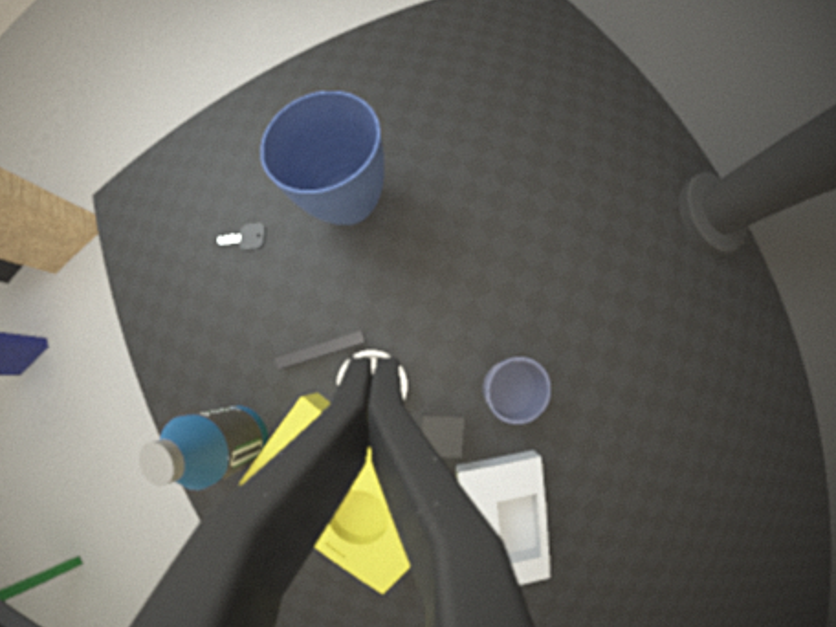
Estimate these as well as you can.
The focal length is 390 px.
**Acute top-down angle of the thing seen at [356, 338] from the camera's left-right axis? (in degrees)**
18°.

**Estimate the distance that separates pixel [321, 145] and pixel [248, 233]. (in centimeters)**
11.2 centimeters.

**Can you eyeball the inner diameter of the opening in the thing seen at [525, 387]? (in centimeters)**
4.7 centimeters.

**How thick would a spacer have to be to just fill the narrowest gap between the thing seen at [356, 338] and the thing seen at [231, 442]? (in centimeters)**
4.7 centimeters.

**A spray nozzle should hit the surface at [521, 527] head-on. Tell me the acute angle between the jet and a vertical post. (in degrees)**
0°.

